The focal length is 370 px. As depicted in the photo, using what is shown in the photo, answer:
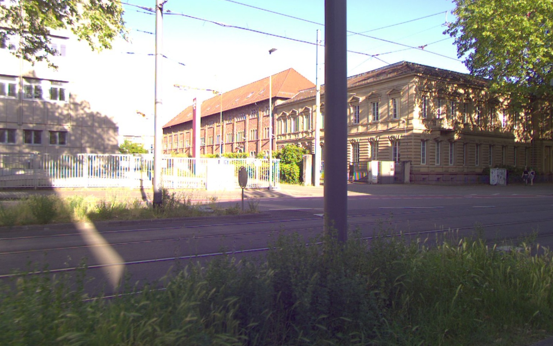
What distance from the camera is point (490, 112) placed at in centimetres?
4454

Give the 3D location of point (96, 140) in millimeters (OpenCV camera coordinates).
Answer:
(-20413, -3502, 40994)

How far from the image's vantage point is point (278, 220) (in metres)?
10.5

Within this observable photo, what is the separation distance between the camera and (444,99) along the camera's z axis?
3891 cm

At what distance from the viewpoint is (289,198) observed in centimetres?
1738

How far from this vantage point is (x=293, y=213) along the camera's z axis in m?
11.9

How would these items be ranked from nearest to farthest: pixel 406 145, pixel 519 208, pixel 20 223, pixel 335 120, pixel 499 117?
pixel 335 120 < pixel 20 223 < pixel 519 208 < pixel 406 145 < pixel 499 117

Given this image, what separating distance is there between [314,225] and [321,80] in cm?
634

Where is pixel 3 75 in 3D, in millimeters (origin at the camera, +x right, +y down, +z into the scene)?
(-28006, -9602, 36254)

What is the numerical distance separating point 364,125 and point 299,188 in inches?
762

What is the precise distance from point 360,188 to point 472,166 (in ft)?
75.3

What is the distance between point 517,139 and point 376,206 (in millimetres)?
41664

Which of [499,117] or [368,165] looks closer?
[368,165]

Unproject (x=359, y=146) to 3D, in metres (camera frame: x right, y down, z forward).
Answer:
(9.07, -2.80, 41.89)

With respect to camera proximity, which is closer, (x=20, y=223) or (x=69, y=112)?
(x=20, y=223)

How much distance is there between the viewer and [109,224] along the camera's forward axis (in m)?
8.94

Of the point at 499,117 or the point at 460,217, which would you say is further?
the point at 499,117

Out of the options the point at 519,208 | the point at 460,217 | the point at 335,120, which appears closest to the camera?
the point at 335,120

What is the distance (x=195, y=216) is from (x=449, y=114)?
36805 mm

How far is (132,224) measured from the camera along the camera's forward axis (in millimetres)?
9164

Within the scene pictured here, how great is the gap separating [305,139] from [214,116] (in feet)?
101

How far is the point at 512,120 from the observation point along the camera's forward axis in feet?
155

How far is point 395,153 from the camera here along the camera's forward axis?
38.4 m
